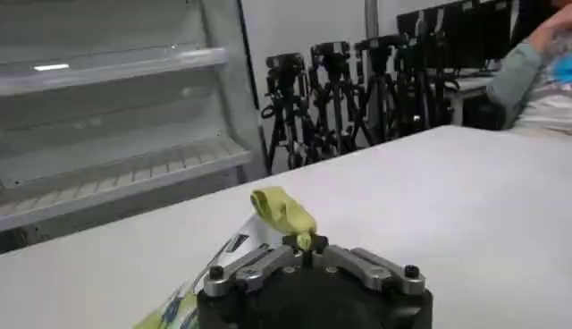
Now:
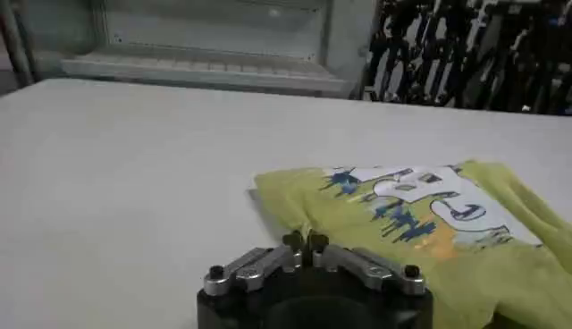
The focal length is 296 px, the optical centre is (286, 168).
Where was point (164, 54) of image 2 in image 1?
[68, 181]
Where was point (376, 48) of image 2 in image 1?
[276, 108]
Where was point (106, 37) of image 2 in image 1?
[0, 184]
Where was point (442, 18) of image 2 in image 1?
[320, 67]
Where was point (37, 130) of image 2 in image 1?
out of view
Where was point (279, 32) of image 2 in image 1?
[182, 122]
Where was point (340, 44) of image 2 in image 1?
[238, 117]
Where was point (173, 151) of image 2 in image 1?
out of view
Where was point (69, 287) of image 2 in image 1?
out of view
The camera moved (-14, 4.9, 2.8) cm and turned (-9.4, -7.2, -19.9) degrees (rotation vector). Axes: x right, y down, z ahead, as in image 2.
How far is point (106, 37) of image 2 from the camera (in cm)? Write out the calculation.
Same point in image 1: (0, 184)
Lens distortion: small
Corrected for the turn = (0, 184) rotated by (9.4, 7.2, 19.9) degrees = (75, 52)
Disparity in x = 75 - 106 = -31 px
Pixels from centre = 75 - 286 = -211 px
Depth = (focal length · move right - pixels from centre · move ahead) / disparity = (296 · (-14) - (-211) · 2.8) / (-31) = (-4144 - (-590.8)) / (-31) = -3553.2 / (-31) = 114.6 cm
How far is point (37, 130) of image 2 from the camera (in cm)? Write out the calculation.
Same point in image 1: out of view, so can't triangulate
Depth ≈ 33.0 cm
